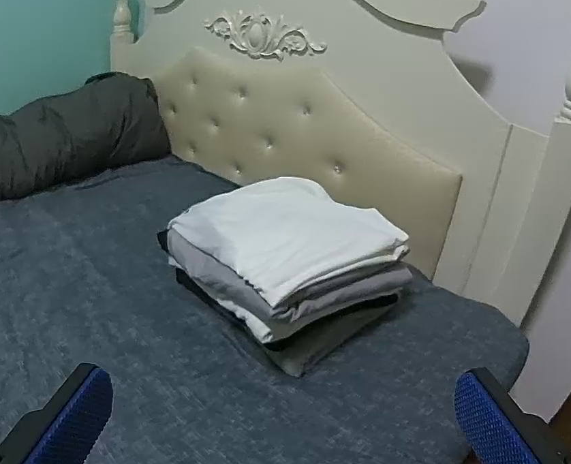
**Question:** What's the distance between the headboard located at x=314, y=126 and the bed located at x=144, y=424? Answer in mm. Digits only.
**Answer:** 670

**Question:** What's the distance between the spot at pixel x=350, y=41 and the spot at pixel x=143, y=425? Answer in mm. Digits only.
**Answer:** 755

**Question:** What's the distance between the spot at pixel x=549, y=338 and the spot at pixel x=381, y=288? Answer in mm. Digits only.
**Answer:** 434

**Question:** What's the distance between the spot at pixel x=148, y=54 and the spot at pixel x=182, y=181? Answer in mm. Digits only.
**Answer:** 421

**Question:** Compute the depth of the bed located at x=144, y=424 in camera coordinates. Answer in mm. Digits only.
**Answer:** 477

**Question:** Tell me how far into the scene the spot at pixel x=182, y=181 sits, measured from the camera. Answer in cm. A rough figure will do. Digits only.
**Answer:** 106

